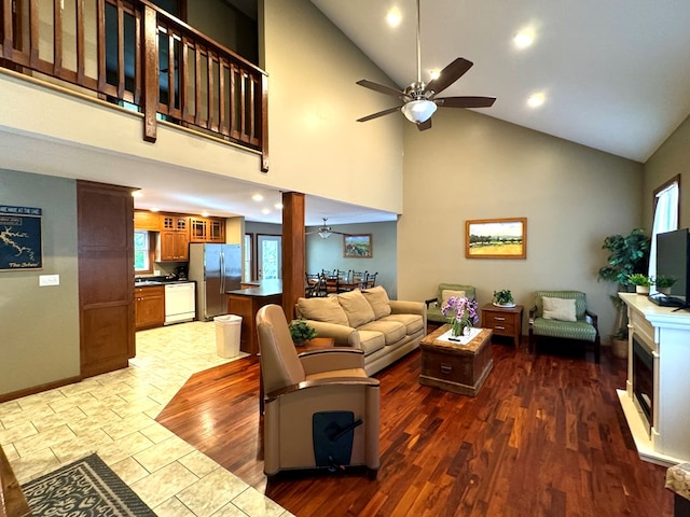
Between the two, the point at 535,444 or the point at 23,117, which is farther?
the point at 535,444

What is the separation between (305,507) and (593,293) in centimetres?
537

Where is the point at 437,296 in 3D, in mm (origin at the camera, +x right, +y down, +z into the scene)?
(1796, 746, 6219)

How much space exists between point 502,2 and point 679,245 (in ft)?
8.03

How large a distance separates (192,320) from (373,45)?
6.28 meters

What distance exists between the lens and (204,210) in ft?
21.6

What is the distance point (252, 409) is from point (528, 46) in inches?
177

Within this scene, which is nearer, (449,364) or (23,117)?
(23,117)

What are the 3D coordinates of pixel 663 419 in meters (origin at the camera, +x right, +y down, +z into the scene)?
(2.33, 1.18, 2.33)

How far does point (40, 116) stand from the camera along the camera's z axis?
1989 mm

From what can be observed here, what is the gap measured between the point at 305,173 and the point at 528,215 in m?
3.97

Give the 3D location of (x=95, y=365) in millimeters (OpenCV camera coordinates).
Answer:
(-3126, 1343, 3998)

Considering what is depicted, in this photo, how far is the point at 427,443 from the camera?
2598 mm

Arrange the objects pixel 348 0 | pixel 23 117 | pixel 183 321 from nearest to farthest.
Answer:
pixel 23 117
pixel 348 0
pixel 183 321

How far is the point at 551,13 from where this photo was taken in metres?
2.59

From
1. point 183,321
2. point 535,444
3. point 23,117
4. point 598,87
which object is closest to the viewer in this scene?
point 23,117

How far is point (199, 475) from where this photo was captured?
2221mm

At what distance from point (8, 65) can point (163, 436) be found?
3283mm

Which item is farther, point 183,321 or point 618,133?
point 183,321

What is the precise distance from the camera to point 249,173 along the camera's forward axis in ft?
11.1

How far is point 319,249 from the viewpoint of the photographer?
10781 millimetres

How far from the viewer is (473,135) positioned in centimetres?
593

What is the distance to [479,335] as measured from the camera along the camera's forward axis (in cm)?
398
